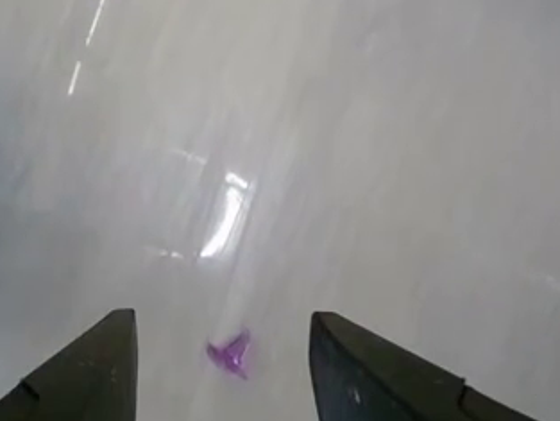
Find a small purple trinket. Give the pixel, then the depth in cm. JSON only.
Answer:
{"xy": [229, 353], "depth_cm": 28.3}

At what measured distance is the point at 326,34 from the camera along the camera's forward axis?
311 millimetres

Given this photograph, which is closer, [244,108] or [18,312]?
[18,312]

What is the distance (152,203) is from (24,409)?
219mm

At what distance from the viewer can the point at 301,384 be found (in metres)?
0.295

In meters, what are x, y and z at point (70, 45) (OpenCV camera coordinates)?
(-0.101, -0.080, 0.270)

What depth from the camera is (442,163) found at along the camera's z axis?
12.88 inches

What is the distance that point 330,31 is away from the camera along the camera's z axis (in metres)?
0.312

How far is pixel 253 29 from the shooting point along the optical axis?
0.982ft

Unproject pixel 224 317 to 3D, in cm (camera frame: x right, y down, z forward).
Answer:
(-2.8, 5.3, 28.5)

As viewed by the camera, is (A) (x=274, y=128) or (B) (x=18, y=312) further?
(A) (x=274, y=128)

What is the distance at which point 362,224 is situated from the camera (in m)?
0.310

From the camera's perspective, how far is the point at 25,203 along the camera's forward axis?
0.258 meters

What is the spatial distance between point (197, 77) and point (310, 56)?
0.060m

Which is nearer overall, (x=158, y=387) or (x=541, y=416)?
(x=158, y=387)

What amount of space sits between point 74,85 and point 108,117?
2.2 cm

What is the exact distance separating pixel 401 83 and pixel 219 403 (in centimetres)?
19.0

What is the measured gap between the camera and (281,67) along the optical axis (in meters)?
0.303
